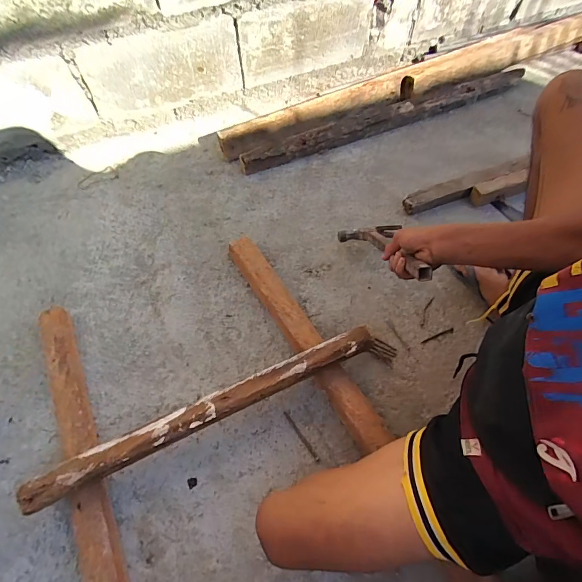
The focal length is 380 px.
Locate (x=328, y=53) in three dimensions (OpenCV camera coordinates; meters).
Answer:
(0.107, -0.678, 1.081)

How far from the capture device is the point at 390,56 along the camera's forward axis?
116.1 cm

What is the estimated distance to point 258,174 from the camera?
985 mm

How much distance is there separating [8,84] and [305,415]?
3.339ft

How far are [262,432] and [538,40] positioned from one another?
1.338m

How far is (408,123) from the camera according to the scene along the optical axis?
3.459 ft

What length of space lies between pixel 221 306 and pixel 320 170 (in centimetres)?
44.8

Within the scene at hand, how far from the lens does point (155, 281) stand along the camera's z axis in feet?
2.778

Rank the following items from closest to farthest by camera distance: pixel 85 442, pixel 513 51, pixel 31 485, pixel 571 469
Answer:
pixel 571 469 < pixel 31 485 < pixel 85 442 < pixel 513 51

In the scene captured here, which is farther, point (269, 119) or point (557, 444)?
point (269, 119)

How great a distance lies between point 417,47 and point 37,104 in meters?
1.091

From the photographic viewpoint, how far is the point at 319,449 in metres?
0.675

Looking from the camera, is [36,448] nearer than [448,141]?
Yes

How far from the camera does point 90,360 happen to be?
2.498 ft

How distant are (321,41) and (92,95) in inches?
24.60

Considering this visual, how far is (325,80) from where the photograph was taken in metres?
1.137

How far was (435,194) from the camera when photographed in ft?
2.966

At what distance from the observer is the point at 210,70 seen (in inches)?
39.72

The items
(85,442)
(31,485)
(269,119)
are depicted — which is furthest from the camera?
(269,119)

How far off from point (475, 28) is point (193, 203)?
1066 millimetres

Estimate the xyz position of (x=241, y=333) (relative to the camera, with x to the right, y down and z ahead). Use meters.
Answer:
(-0.102, 0.088, 0.781)

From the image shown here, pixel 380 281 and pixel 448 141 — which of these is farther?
pixel 448 141

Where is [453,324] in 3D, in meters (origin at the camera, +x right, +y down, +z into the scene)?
(0.335, 0.069, 0.781)
